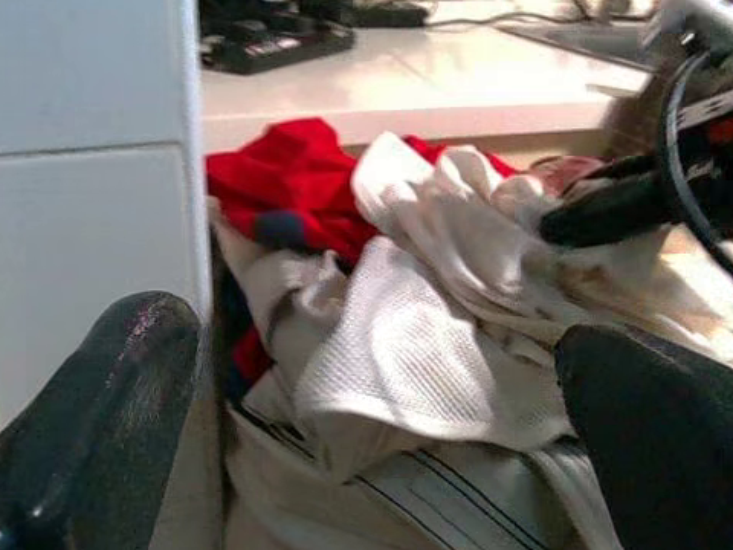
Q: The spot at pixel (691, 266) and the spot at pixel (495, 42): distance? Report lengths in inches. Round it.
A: That's roughly 25 inches.
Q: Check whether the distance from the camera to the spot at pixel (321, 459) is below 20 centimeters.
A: No
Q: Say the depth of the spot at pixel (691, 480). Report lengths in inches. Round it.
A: It's roughly 3 inches from the lens.
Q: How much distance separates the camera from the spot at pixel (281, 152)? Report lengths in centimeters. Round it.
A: It's 40 centimeters away.
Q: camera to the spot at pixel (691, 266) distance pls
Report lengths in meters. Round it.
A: It's about 0.30 meters away.
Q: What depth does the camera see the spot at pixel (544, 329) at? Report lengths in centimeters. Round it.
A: Its depth is about 29 centimeters.
